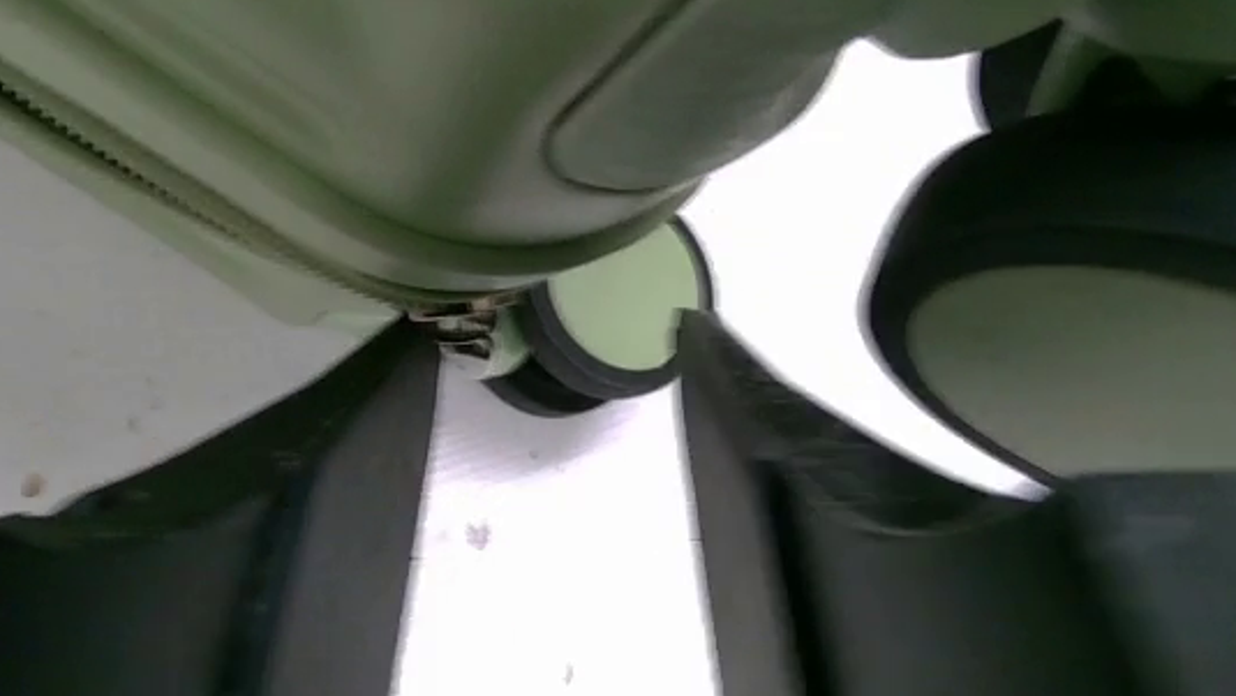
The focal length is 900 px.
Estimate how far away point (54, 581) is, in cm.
4.5
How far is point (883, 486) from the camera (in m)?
0.07
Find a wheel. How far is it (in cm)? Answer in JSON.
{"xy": [597, 329], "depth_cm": 24.0}
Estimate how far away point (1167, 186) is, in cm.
7.7
